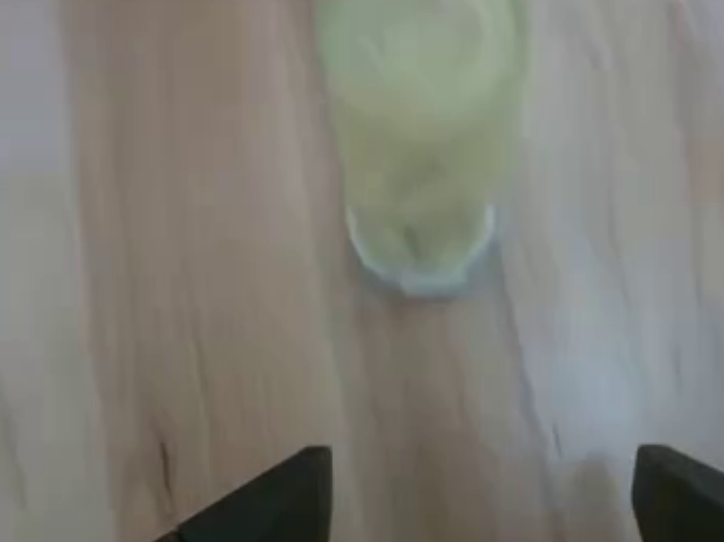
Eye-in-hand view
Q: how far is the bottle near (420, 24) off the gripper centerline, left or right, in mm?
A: 10 mm to the left
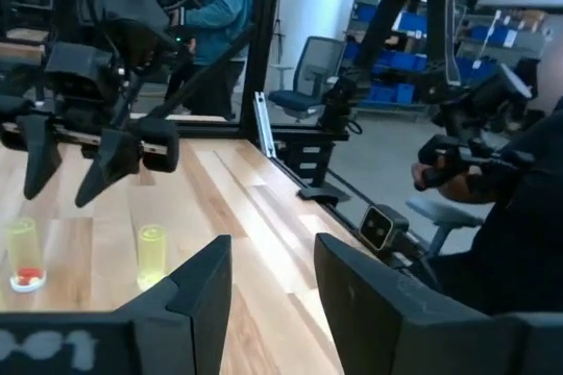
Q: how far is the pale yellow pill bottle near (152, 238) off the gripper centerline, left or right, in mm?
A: 90 mm to the left
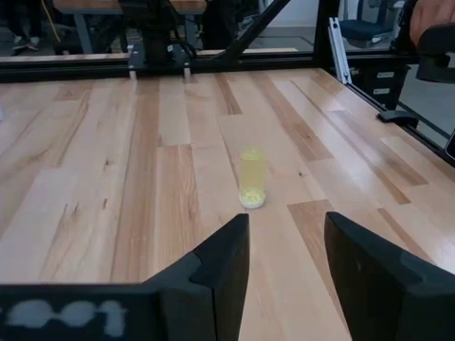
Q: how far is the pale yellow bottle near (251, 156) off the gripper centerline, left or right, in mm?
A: 21 mm to the left
